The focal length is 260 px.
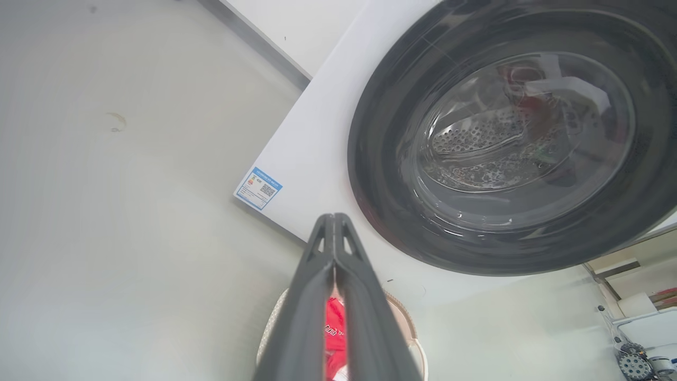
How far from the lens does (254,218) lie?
64.4cm

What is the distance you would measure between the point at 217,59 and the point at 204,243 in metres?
0.711

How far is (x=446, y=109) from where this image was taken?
38.1 cm

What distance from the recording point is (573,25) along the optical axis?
0.269 metres

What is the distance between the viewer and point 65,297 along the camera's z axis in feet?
1.179

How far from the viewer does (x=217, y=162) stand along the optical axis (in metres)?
0.667

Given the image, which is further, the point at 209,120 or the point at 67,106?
the point at 209,120

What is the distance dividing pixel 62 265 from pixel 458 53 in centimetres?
63.8

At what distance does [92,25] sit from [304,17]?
2.161 feet

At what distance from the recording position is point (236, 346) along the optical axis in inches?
18.35

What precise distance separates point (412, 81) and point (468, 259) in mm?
338

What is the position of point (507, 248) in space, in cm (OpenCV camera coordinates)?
(30.3, 8.1, 45.3)

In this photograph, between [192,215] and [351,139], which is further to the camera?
[192,215]

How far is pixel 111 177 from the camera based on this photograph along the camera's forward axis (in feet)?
1.612

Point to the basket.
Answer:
(266, 334)

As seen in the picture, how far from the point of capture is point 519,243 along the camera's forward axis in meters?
0.444

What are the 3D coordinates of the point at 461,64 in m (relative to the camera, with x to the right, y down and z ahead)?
(0.159, -0.177, 0.324)
